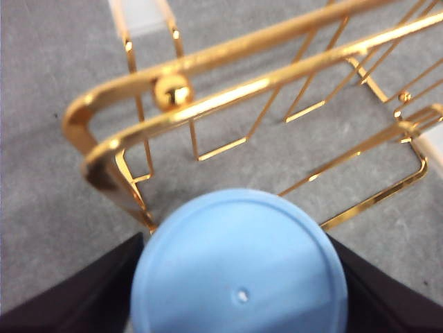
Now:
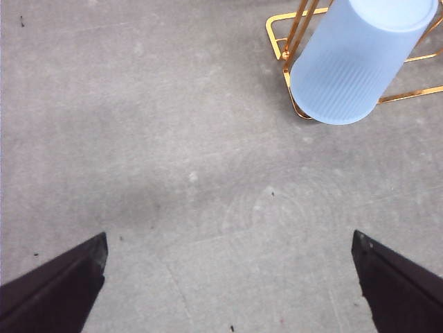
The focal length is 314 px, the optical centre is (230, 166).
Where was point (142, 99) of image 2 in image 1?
out of view
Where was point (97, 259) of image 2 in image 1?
on the gripper
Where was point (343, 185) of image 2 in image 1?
out of view
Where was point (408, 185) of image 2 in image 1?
out of view
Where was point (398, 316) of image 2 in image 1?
on the gripper
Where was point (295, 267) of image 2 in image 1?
out of view
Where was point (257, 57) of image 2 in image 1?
[107, 215]
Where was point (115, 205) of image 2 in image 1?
out of view
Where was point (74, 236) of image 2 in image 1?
out of view
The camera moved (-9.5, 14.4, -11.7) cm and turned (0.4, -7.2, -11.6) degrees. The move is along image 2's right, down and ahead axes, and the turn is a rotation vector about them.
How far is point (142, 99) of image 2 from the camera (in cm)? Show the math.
Same point in image 1: out of view, so can't triangulate
Depth ≈ 32.9 cm
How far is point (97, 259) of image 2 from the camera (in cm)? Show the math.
Same point in image 1: it moves with the camera, so can't triangulate
Depth ≈ 10.6 cm
